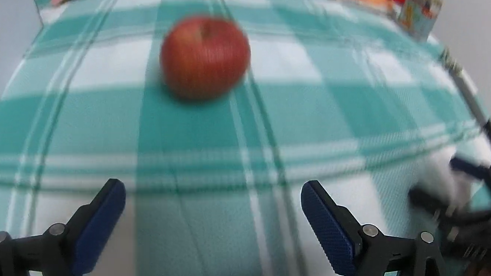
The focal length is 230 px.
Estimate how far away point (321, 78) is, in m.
0.210
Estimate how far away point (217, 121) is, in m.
0.169
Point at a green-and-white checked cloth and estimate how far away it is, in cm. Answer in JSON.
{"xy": [213, 261], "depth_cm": 10.7}
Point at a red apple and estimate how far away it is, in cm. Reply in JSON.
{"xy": [205, 52], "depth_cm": 14.6}
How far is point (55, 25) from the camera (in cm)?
27.3
